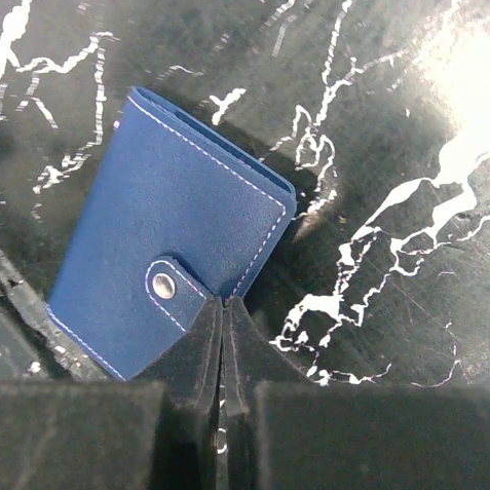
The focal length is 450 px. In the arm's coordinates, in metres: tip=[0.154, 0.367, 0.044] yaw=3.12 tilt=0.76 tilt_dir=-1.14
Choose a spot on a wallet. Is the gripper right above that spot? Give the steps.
Wallet: pixel (190, 208)
Where the gripper would land: (236, 278)
Error right in the picture ≈ -0.010 m
Error up in the picture ≈ 0.030 m
Picture right, in the arm's axes = (cos(yaw), sin(yaw)) = (cos(3.12), sin(3.12)) = (-1.000, 0.022)
Picture up, in the arm's axes = (-sin(yaw), cos(yaw)) = (-0.022, -1.000)
Move = error right · picture right + error up · picture up = -0.010 · (-1.000, 0.022) + 0.030 · (-0.022, -1.000) = (0.009, -0.030) m
Target = tip + move = (0.154, 0.367) + (0.009, -0.030) = (0.163, 0.337) m
Length of the move = √(0.009² + (-0.030)²) = 0.031 m
Lined up (within 0.02 m)? 0.031 ≥ 0.02, so no
